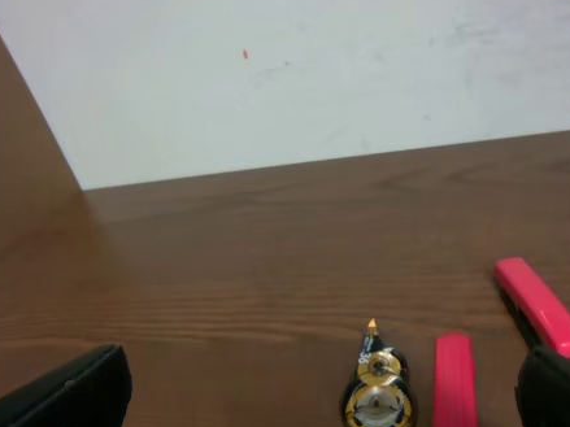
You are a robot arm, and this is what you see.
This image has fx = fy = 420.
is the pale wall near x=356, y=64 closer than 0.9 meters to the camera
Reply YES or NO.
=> YES.
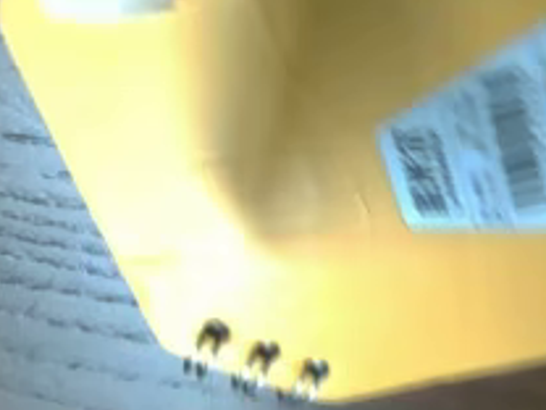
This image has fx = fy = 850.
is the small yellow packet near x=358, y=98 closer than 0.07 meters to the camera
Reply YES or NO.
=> NO.
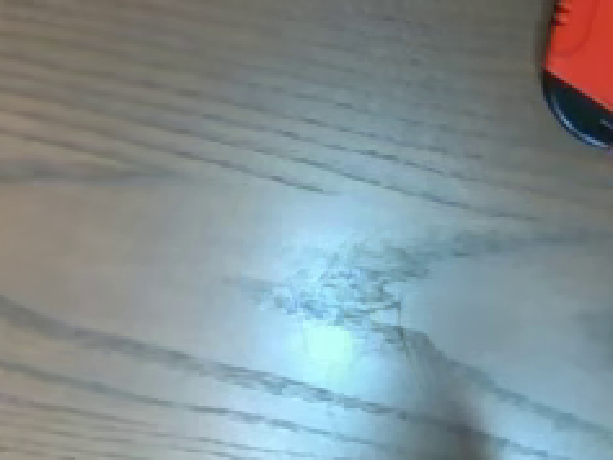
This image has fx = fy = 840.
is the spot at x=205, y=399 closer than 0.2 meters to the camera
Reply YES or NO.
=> NO.
